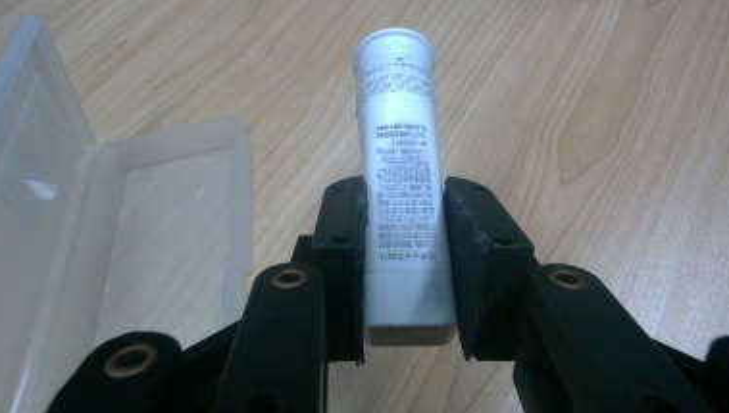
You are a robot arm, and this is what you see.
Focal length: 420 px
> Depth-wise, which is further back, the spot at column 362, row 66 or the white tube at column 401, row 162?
My answer is the spot at column 362, row 66.
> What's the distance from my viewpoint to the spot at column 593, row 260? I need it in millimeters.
157 millimeters.
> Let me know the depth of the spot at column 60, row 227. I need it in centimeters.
Roughly 17.0 centimeters from the viewpoint.
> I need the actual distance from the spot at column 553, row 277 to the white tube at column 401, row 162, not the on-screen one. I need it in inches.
Roughly 1.8 inches in a straight line.
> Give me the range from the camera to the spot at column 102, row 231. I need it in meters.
The depth is 0.196 meters.
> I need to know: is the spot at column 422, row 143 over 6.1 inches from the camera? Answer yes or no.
No
